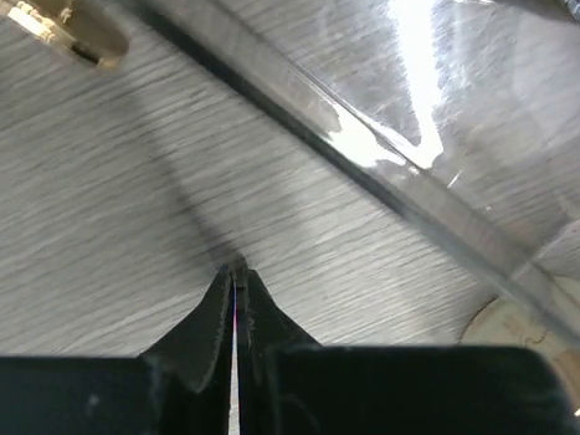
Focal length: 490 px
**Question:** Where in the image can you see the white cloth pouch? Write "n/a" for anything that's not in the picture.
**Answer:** n/a

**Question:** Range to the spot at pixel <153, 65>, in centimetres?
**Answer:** Its depth is about 11.7 centimetres.

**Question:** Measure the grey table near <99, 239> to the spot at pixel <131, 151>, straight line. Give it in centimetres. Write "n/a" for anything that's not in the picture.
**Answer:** They're about 2.9 centimetres apart.

